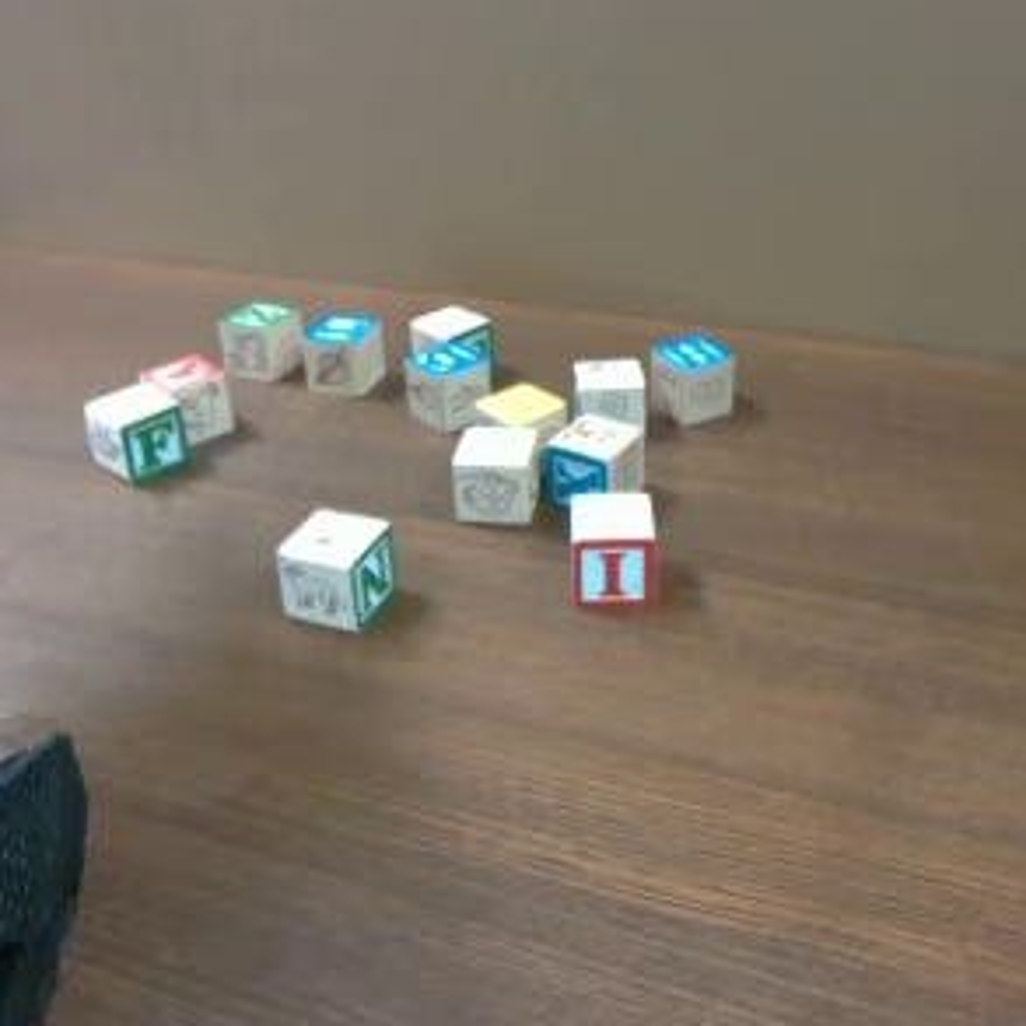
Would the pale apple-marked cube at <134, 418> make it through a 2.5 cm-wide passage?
No.
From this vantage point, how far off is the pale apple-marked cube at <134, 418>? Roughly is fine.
Approx. 49 cm.
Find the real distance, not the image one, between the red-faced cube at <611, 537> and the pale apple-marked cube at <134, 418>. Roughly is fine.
Approx. 23 cm.
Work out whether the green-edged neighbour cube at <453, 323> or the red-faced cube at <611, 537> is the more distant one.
The green-edged neighbour cube.
